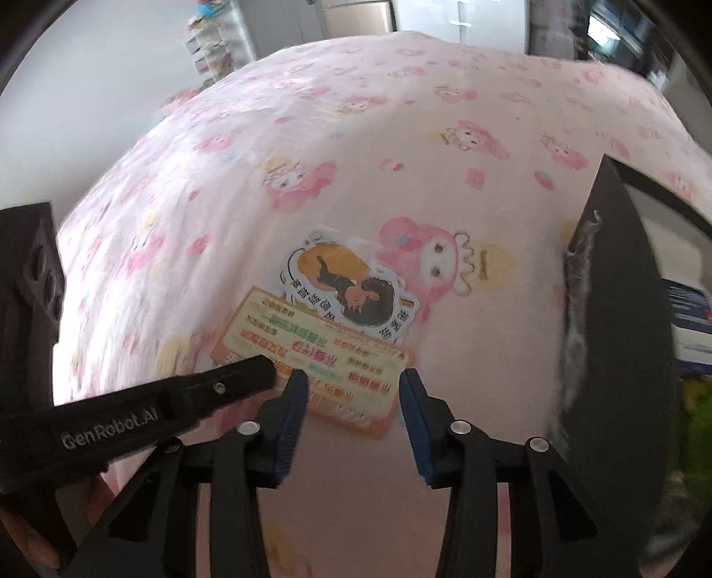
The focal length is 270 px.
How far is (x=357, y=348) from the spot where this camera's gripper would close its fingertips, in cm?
3.0

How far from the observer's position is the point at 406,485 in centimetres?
11.9

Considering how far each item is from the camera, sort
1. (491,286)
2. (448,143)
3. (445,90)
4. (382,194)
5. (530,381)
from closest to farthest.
(530,381) < (491,286) < (382,194) < (448,143) < (445,90)

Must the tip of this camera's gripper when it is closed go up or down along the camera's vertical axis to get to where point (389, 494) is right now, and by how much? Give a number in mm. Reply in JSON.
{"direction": "down", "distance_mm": 64}

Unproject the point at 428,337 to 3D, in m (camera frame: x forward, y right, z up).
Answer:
(0.157, 0.045, -0.020)

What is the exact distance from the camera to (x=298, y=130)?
31.6 centimetres

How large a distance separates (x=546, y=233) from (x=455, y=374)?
15.2 cm

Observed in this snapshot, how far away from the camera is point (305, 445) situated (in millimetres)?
137

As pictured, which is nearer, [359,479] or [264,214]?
[359,479]

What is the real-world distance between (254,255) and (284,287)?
0.045 m

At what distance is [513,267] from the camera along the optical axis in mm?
172

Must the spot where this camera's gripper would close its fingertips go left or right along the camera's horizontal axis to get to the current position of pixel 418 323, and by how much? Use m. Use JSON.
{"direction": "right", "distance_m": 0.039}

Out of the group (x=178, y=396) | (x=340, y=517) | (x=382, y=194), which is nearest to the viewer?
(x=178, y=396)

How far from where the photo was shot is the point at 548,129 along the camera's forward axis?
0.894 feet

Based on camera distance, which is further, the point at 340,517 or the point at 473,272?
the point at 473,272

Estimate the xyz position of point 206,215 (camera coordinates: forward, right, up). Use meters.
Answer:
(0.243, -0.150, 0.091)

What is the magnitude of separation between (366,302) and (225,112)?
1.858 ft

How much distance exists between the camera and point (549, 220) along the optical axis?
19.2 cm

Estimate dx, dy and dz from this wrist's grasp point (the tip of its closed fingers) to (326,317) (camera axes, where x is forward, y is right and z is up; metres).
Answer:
(0.043, -0.018, 0.028)

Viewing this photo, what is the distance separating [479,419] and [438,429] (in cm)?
7.2

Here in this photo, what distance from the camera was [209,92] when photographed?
2.175 ft

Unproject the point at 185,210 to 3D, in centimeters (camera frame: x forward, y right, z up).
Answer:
(25.4, -18.8, 10.6)

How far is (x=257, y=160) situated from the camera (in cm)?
28.5

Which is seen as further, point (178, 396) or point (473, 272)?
point (473, 272)

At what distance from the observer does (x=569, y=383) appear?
0.124 meters

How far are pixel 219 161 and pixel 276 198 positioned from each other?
150 millimetres

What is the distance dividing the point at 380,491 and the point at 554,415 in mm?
112
